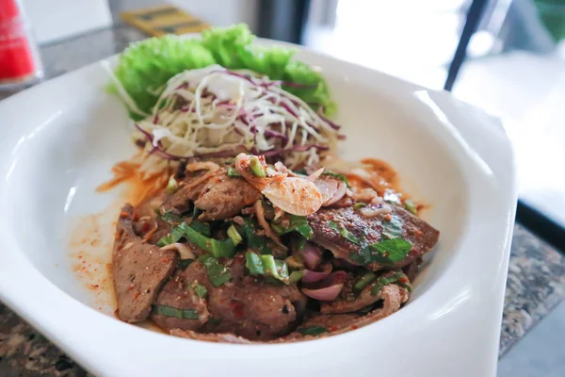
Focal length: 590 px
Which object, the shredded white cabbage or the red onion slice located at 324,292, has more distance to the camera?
shredded white cabbage
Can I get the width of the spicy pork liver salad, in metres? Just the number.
0.140
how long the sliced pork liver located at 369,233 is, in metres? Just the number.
0.049
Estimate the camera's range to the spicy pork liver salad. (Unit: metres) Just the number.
0.228
